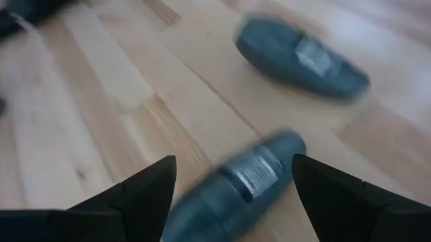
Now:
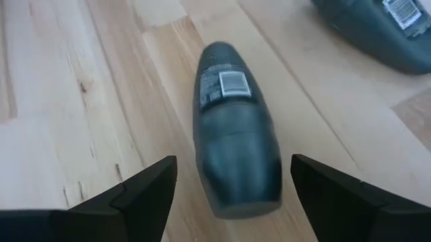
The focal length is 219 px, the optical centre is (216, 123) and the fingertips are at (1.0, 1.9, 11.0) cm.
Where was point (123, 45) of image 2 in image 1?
[108, 129]
